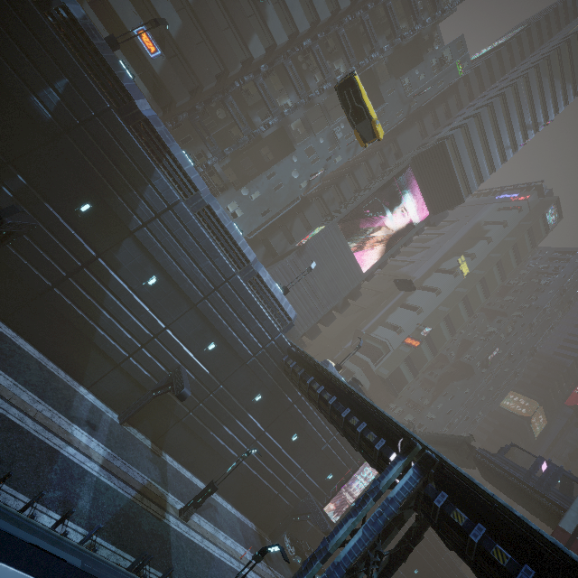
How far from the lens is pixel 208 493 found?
1769 cm

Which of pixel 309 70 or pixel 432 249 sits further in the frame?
pixel 432 249

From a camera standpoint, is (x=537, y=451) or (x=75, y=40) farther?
(x=537, y=451)

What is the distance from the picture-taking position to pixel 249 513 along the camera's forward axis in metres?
24.9

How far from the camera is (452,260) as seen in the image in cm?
6372

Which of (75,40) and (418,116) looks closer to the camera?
(75,40)

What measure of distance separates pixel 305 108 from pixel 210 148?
13.3 metres

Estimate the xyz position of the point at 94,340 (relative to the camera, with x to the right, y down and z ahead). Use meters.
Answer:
(-11.96, 3.19, 17.77)

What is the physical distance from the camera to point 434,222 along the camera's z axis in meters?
47.8

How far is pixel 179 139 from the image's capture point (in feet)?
95.4

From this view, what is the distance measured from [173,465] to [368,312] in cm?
5251

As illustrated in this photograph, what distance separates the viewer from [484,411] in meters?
63.2

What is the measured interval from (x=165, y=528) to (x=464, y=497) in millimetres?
14620

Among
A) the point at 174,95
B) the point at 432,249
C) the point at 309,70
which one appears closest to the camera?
the point at 174,95

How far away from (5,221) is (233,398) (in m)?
17.0

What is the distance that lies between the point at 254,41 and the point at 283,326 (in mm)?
27329

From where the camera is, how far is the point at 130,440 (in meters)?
18.3

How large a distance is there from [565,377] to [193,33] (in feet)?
361

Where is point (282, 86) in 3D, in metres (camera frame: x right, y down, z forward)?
(-0.76, -22.87, 32.59)

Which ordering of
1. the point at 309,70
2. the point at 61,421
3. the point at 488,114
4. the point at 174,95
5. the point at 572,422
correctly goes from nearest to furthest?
1. the point at 61,421
2. the point at 174,95
3. the point at 309,70
4. the point at 488,114
5. the point at 572,422

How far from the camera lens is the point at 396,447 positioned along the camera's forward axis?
13008 mm

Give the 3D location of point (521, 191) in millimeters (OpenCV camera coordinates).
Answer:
(56378, -23537, 70062)

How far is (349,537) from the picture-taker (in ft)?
99.6
